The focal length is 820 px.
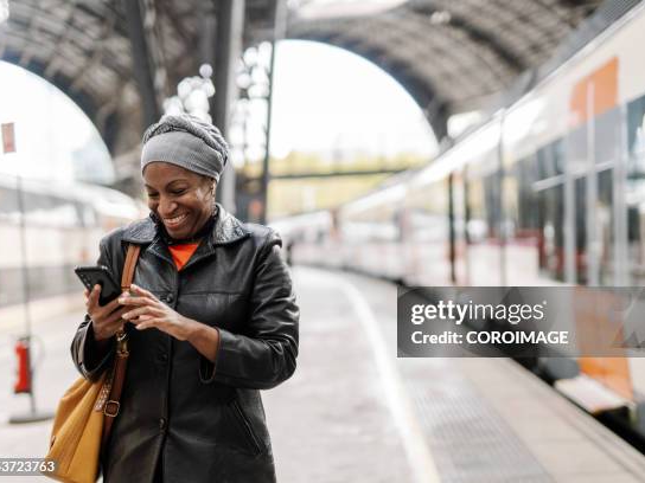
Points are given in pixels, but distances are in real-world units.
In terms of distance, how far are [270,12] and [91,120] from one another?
1121 inches

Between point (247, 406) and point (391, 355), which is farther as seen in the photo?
point (391, 355)

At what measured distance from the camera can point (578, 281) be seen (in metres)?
6.52

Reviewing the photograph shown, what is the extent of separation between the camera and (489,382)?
7.65m

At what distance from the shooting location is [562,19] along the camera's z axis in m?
29.8

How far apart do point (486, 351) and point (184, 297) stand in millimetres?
7866

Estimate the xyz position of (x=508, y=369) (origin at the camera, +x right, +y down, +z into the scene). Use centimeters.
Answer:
(191, 132, 839)

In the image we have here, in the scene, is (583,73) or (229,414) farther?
(583,73)

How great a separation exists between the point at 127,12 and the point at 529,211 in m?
4.79

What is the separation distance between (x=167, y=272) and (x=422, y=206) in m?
14.3

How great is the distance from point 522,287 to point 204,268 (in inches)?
275

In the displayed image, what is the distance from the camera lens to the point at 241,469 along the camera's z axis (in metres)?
2.05

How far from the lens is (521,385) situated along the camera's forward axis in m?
7.48

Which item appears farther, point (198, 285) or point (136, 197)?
point (136, 197)

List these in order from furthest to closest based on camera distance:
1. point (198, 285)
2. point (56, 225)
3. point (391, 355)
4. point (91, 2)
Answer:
point (91, 2)
point (56, 225)
point (391, 355)
point (198, 285)

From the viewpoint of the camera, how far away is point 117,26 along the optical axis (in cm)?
2138

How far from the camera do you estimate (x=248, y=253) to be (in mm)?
2071

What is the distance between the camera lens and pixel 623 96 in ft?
17.6

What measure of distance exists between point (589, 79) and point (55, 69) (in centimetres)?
2649

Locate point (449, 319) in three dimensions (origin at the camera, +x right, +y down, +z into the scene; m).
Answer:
(1.78, 1.09, 11.43)

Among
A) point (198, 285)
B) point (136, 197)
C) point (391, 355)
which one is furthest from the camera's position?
point (136, 197)

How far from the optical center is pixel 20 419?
6316mm

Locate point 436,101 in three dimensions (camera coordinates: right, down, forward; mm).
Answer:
(6206, -7620, 44369)
